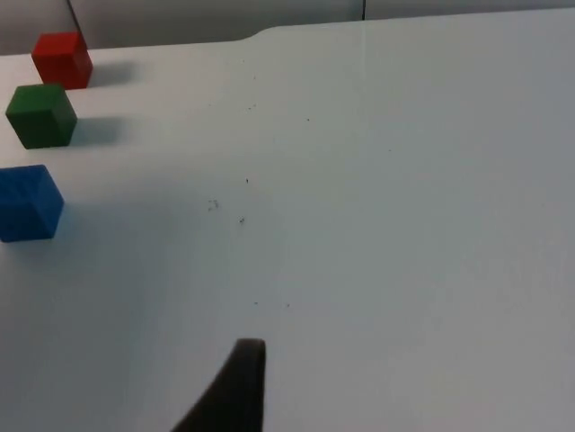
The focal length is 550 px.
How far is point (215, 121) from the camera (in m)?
0.625
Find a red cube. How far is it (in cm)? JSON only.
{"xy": [60, 56], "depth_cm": 65.2}
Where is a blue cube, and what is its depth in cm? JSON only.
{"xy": [30, 198], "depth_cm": 48.9}
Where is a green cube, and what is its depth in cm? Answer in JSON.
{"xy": [40, 114], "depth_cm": 58.0}
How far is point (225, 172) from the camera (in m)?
0.568
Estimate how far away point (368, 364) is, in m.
0.418
